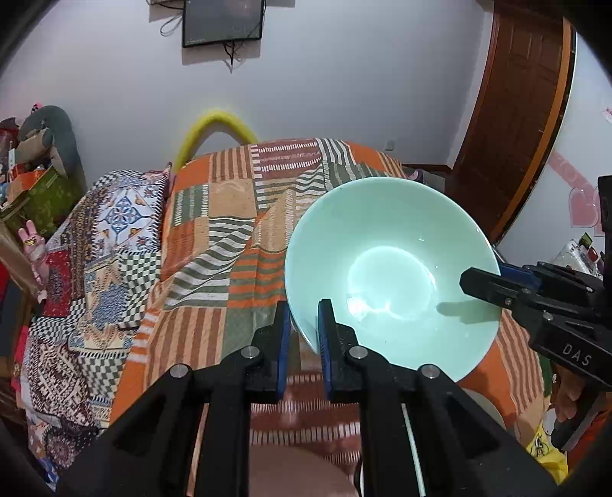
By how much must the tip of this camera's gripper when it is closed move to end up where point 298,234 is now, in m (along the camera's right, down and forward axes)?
(-0.005, -0.042, 0.009)

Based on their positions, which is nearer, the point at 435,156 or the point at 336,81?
the point at 336,81

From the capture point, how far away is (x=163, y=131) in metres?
1.01

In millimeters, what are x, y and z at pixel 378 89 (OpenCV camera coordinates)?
(476, -1050, 1252)

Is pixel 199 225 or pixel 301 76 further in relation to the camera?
pixel 301 76

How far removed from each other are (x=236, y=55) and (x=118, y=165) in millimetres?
912

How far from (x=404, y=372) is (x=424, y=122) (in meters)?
2.06

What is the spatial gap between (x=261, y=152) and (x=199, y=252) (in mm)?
352

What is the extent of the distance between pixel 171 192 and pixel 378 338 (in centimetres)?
62.2

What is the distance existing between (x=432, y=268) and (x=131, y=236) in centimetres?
58.4

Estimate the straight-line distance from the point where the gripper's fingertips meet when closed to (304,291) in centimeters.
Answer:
1.1

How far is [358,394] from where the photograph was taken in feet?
0.21

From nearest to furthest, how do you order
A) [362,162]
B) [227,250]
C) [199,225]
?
[227,250], [199,225], [362,162]

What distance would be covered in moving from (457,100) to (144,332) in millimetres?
2432

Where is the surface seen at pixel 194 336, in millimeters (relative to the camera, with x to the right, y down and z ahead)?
(-157, 124, 285)

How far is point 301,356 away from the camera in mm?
271

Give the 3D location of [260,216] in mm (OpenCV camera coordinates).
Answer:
(-103, -68, 514)

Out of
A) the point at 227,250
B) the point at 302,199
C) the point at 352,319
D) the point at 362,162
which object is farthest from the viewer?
the point at 362,162

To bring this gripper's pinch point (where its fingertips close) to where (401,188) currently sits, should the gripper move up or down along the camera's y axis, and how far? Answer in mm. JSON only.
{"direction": "up", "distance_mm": 80}

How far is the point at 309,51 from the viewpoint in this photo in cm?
96.0

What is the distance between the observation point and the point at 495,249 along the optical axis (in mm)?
1160

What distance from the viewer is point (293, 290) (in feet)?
0.40

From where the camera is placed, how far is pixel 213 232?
0.47m

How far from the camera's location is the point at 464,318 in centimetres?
13.4

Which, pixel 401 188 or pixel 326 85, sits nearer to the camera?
pixel 401 188

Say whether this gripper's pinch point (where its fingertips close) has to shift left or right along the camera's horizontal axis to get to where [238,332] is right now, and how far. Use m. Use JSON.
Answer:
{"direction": "left", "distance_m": 0.093}

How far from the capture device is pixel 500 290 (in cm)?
10.5
